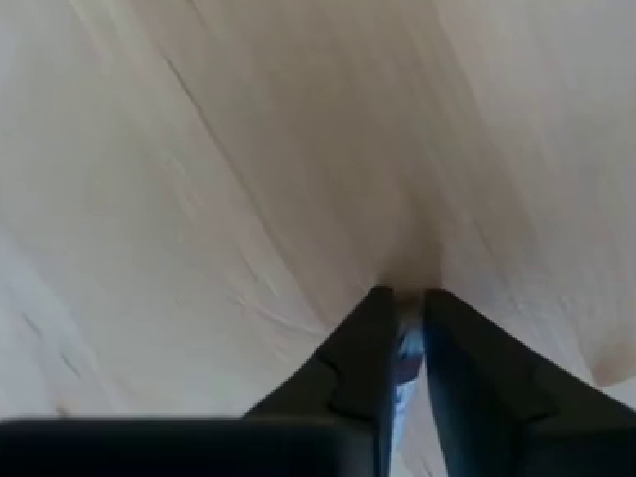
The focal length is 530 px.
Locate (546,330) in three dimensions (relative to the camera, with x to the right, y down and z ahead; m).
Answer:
(0.046, 0.019, 0.104)

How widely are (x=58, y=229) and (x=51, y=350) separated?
0.03 metres

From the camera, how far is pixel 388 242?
9.7cm

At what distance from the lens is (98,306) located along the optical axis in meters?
0.11

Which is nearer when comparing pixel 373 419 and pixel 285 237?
pixel 373 419

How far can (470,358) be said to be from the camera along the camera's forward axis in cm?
7.4

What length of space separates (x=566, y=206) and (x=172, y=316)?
7.8cm

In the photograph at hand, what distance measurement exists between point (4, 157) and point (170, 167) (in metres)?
0.03

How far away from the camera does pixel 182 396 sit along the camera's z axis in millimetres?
113

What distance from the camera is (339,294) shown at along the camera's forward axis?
0.10m

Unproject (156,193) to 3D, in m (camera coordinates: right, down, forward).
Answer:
(-0.029, -0.008, 0.098)

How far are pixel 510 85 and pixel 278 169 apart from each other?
0.141 ft

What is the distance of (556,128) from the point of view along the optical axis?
0.09 m

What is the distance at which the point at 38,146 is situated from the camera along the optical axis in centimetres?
9.7

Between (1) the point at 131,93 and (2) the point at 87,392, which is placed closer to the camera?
(1) the point at 131,93

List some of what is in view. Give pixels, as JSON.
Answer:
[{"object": "brush", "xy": [406, 358]}]

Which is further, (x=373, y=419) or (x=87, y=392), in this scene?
(x=87, y=392)

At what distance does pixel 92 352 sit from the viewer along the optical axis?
11.0 cm
